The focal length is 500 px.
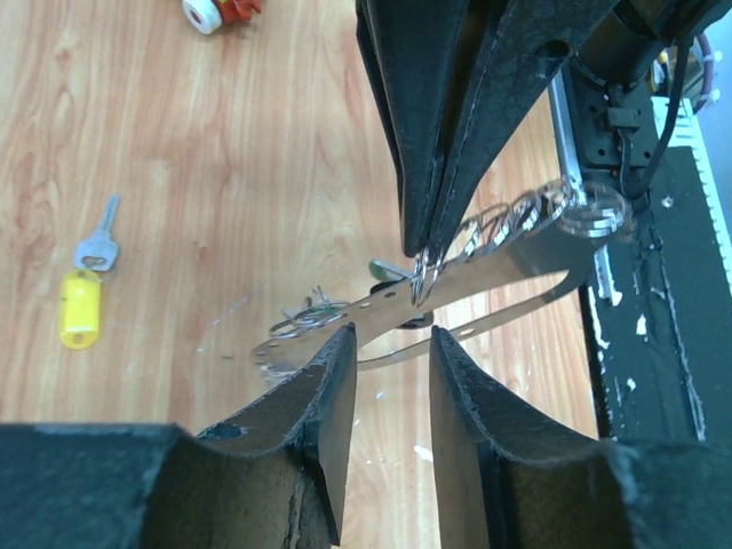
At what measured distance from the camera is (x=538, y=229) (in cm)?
12.0

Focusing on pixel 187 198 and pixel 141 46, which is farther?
pixel 141 46

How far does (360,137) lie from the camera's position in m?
0.370

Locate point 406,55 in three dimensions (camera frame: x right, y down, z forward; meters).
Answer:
(0.009, -0.046, 0.104)

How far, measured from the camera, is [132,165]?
13.59 inches

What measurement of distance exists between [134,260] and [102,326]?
4.5 cm

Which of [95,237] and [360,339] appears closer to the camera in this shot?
[360,339]

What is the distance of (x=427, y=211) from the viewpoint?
14.3 centimetres

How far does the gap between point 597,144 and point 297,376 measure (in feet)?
1.188

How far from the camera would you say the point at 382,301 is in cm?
17.0

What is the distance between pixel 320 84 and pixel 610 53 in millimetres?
225

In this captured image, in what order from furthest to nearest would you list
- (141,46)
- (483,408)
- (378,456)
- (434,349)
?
(141,46) > (378,456) > (434,349) > (483,408)

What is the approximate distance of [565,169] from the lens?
0.382 metres

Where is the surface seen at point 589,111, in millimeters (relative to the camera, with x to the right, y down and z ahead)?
(182, -132, 390)

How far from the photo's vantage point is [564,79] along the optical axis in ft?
1.331

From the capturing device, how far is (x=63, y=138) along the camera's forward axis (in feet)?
1.136

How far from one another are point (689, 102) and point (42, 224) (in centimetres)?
51.1
